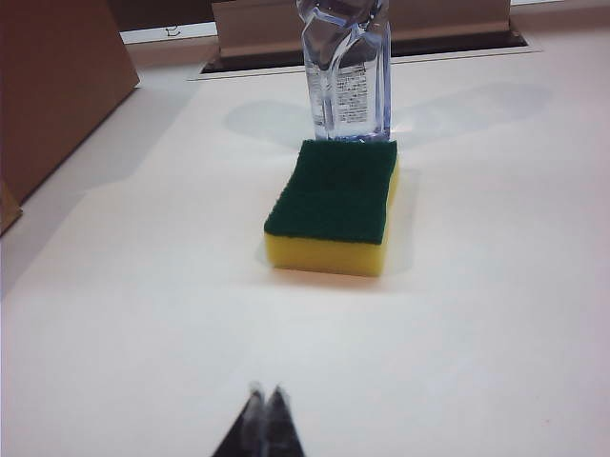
Looking through the camera, the spot at pixel (x=208, y=147) is about thirty-nine centimetres away.
The distance between the lens and the spot at pixel (x=157, y=276) is twenty-seven centimetres.
Taking depth into account, the upright brown cardboard box at pixel (x=53, y=86) and the yellow sponge at pixel (x=335, y=207) are twenty-nine centimetres apart.
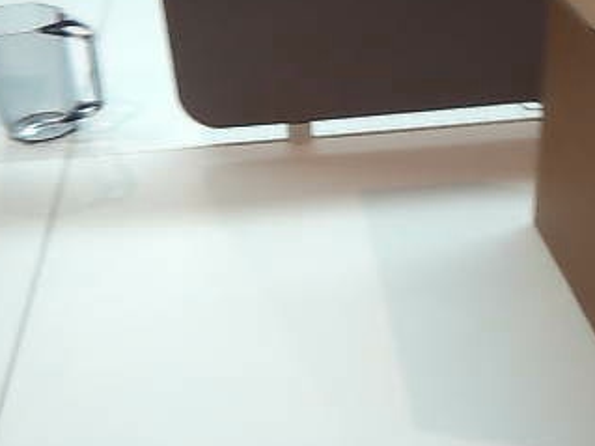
Looking through the camera, the mug at pixel (x=38, y=73) is about seventy-five centimetres away.
The distance between the lens and the spot at pixel (x=549, y=239) is fifty-nine centimetres.
Taking depth into account, the mug at pixel (x=38, y=73) and the spot at pixel (x=235, y=69) are eighteen centimetres apart.
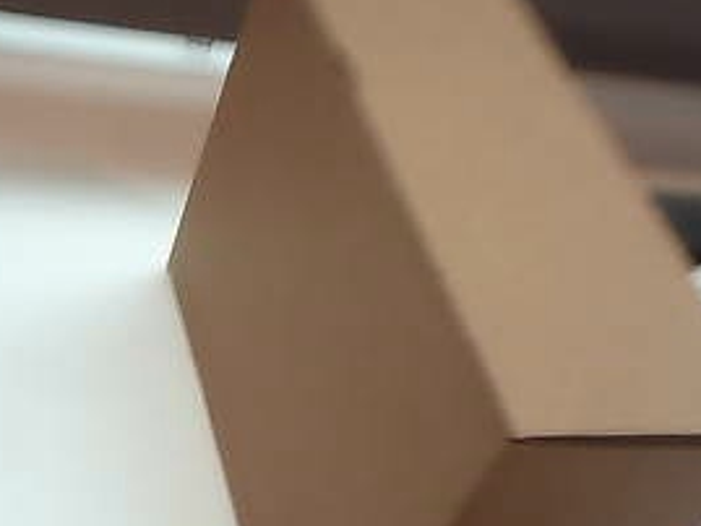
Looking through the camera, the box at pixel (x=459, y=311) is about thirty-two centimetres away.
The distance between the lens and the spot at pixel (x=428, y=89) is forty centimetres.
Taking depth into account, the spot at pixel (x=298, y=412) and the box at pixel (x=459, y=311) are ten centimetres apart.
